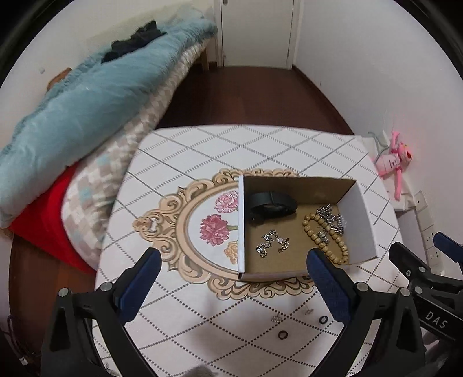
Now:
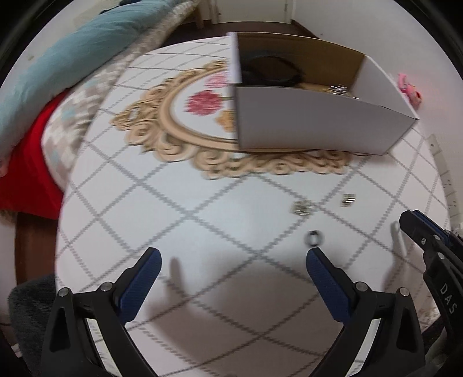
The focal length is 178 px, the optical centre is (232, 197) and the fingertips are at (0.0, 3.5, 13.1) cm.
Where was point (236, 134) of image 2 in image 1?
[239, 267]
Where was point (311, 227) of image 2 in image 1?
[282, 328]
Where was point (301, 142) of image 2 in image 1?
[282, 275]
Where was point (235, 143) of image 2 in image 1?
[237, 274]
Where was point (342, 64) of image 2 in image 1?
[333, 190]
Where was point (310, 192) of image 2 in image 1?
[285, 308]
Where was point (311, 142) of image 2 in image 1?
[290, 274]
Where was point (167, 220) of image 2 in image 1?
[193, 322]
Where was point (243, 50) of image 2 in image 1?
[248, 190]
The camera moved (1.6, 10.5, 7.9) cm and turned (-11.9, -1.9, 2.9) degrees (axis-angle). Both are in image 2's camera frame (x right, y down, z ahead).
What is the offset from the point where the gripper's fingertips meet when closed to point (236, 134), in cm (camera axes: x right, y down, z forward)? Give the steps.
In image 1: (239, 267)
Lens distortion: too large to triangulate
Depth by eye ≈ 14.1 cm
Right of the camera ≈ 0.3 cm
Down from the camera ≈ -5.2 cm
From the fingertips = (right, down, depth) − fingertips = (0.3, -5.2, 14.1) − (0.0, 3.5, 13.1) = (0.3, -8.7, 1.0) cm
Would the fingertips close on that exact spot? no
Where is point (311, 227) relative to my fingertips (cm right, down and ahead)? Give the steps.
In image 1: (282, 328)
Lens distortion: too large to triangulate
Depth by eye ≈ 13.4 cm
Right of the camera ≈ 6.4 cm
Down from the camera ≈ 2.5 cm
From the fingertips = (right, down, depth) − fingertips = (6.4, 2.5, 13.4) − (0.0, 3.5, 13.1) = (6.4, -1.0, 0.3) cm
Would the fingertips close on that exact spot? no
